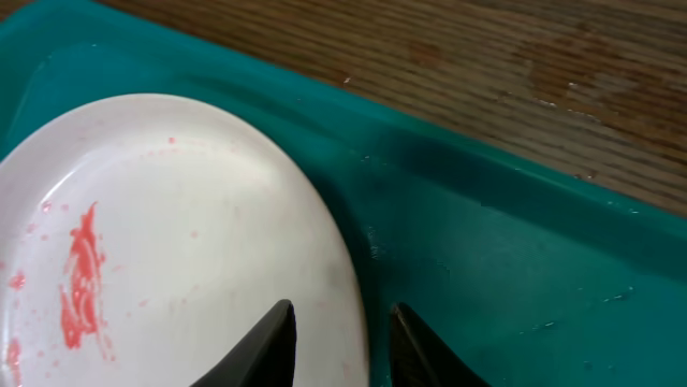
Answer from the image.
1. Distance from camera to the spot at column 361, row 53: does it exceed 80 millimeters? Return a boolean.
True
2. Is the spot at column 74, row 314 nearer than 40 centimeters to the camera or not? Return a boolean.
True
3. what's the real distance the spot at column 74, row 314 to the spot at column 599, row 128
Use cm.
22.6 centimeters
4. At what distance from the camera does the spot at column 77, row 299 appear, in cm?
15.5 centimeters
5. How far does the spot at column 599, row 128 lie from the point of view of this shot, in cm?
12.2 centimeters
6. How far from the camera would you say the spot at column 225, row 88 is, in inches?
5.9 inches
